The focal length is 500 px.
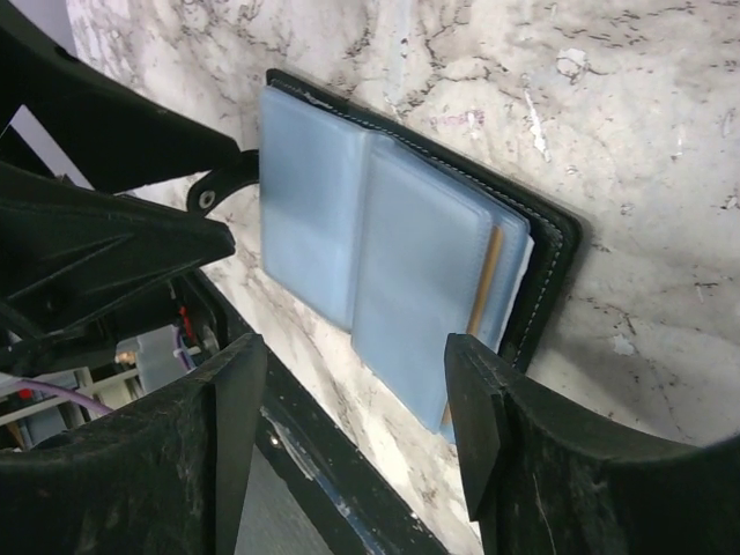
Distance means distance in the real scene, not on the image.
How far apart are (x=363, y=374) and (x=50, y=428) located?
2.710 m

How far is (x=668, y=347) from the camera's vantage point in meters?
0.122

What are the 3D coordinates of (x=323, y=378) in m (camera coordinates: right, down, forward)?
(-0.027, 0.058, 0.288)

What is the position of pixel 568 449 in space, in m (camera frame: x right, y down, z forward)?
(0.025, 0.022, 0.063)

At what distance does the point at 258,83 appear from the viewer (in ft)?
0.811

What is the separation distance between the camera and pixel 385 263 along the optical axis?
7.32 inches

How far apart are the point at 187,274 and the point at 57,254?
0.251 metres

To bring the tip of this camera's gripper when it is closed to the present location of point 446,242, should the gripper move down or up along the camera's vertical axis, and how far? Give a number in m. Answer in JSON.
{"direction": "up", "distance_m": 0.030}

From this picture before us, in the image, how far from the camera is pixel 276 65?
228mm

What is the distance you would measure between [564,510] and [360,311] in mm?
156

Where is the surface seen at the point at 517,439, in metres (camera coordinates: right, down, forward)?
(0.024, 0.027, 0.081)

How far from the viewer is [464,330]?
16.1 cm

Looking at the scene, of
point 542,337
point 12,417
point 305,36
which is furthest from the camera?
point 12,417

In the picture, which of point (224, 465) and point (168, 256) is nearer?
point (224, 465)

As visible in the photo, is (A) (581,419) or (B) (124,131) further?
(B) (124,131)

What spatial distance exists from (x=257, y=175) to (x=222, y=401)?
0.162 m

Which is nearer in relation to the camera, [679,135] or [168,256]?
[679,135]

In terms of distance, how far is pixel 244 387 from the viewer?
0.122 metres

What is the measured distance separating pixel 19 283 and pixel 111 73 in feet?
1.144

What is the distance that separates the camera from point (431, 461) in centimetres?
22.3

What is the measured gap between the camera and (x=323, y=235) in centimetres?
21.7

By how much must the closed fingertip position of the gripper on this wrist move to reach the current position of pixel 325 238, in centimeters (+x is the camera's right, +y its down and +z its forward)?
(-1.5, -3.6, 6.8)

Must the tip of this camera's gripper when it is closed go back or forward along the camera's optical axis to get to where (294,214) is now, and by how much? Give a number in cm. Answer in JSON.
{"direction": "forward", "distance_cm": 7.6}

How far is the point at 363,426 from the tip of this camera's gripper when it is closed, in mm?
130

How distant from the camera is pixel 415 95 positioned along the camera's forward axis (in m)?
0.165

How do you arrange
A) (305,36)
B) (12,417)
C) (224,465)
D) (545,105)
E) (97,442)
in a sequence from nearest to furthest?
(97,442) < (224,465) < (545,105) < (305,36) < (12,417)

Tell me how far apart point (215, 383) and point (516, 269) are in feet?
0.278
